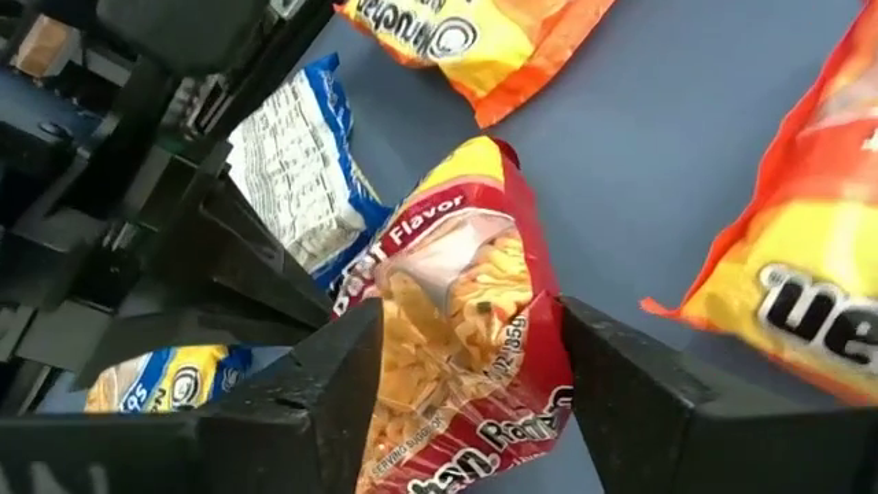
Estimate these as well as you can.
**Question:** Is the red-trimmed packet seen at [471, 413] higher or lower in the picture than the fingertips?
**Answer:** lower

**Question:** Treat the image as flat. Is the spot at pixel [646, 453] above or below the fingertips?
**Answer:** below

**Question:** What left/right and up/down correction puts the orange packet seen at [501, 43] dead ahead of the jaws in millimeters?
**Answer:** right: 14mm, then up: 68mm

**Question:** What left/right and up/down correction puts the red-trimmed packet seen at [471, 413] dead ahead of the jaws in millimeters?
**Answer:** left: 3mm, then down: 16mm

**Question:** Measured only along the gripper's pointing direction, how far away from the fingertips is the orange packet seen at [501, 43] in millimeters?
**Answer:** about 92mm

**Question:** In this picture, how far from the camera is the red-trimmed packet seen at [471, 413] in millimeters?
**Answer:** about 101mm

